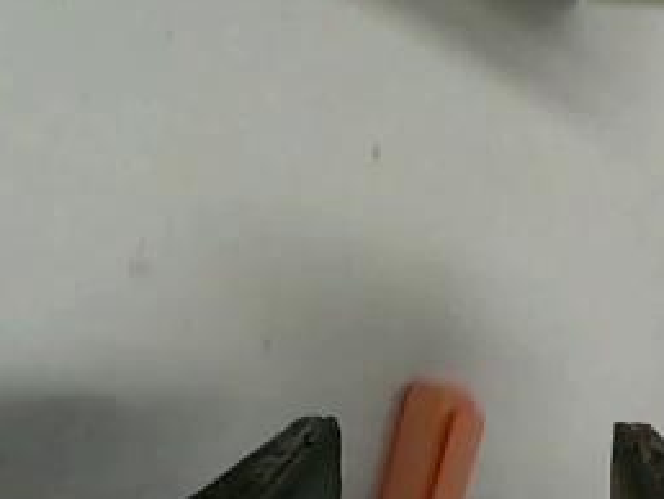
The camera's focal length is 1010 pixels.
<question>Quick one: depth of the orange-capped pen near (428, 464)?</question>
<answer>Approximately 10.7 inches.</answer>
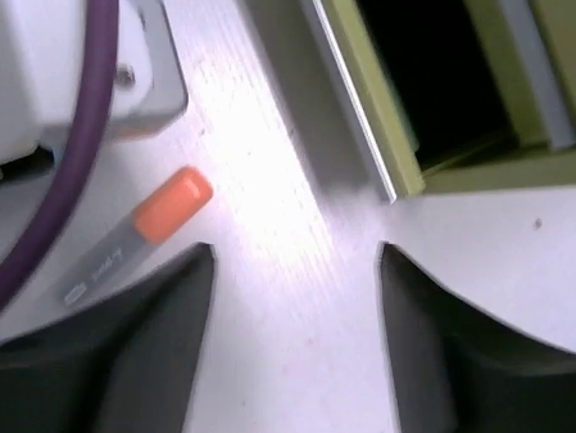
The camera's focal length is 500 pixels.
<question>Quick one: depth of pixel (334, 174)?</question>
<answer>Approximately 12.3 inches.</answer>
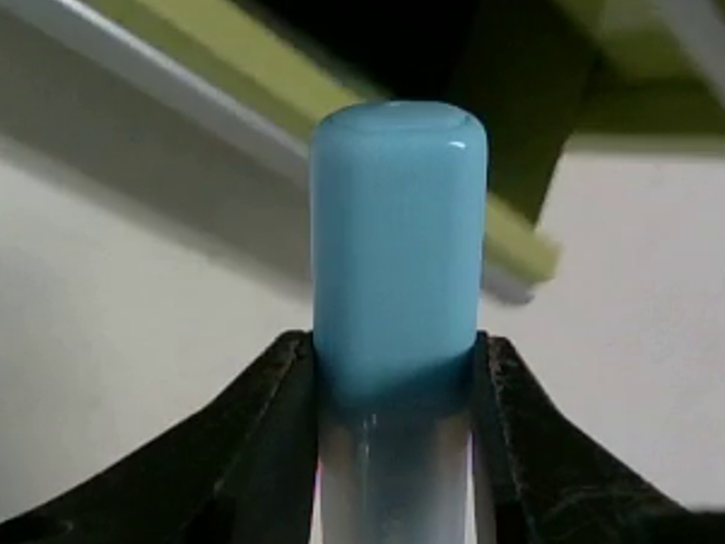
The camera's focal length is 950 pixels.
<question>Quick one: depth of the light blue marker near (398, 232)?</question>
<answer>Approximately 5.2 inches.</answer>
